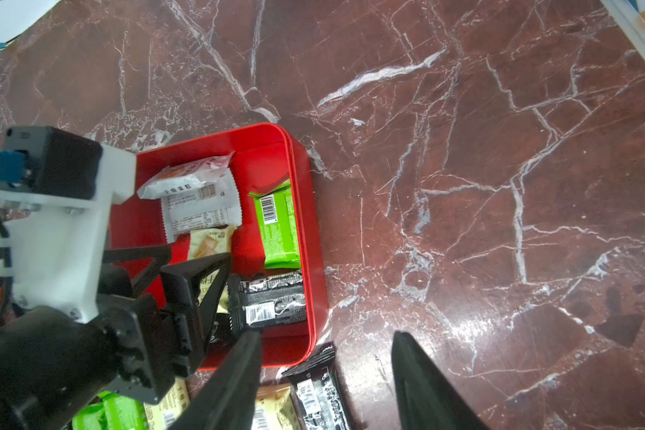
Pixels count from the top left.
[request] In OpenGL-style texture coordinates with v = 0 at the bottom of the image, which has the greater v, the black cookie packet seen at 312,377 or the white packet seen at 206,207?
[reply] the white packet
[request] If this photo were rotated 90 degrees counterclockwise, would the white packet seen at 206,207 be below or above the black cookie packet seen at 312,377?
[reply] below
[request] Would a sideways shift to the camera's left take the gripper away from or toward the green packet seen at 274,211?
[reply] toward
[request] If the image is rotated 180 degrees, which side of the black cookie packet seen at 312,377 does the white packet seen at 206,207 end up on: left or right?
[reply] right
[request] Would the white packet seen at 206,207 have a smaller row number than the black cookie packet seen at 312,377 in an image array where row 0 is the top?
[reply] yes
